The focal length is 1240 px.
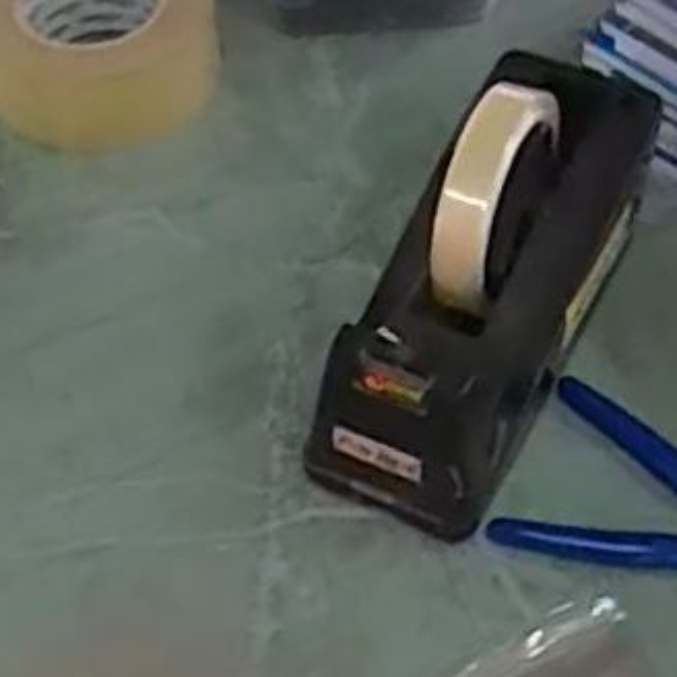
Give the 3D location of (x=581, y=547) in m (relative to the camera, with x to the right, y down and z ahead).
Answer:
(0.099, 0.085, 0.508)

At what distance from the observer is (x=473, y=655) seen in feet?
1.561

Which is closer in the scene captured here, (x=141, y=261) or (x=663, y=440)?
(x=663, y=440)

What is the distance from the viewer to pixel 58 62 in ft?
2.237

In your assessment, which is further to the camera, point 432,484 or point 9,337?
point 9,337

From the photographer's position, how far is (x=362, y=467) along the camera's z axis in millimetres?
499

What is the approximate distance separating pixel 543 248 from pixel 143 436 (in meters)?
0.192

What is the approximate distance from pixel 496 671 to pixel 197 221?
0.933ft

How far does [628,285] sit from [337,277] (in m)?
0.141

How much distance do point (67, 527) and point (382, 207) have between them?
230mm

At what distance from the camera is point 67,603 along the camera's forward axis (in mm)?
501

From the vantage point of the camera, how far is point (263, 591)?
502 millimetres

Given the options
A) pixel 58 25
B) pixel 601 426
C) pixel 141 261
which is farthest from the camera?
pixel 58 25

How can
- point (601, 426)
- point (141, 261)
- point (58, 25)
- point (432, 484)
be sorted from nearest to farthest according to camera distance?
point (432, 484) → point (601, 426) → point (141, 261) → point (58, 25)

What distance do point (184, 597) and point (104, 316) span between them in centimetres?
15.8

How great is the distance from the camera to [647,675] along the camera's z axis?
47.0cm

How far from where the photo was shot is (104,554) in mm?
515

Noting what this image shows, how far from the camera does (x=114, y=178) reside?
26.13 inches

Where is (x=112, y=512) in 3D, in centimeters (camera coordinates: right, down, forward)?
(-9.6, 7.4, 52.5)

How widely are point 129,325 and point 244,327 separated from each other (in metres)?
0.055

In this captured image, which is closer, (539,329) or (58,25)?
(539,329)

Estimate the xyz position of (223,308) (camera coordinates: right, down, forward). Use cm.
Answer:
(-5.6, -1.5, 60.4)

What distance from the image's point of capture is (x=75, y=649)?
49.0cm
